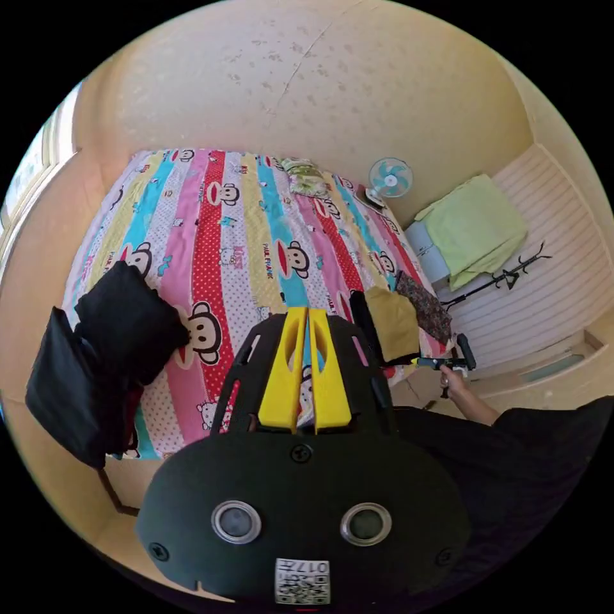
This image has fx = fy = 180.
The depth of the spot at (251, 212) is seventy-eight centimetres.
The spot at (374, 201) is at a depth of one hundred thirty-two centimetres.
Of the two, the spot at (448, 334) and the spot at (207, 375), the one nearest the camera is the spot at (207, 375).
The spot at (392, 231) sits one hundred twenty-seven centimetres from the camera.
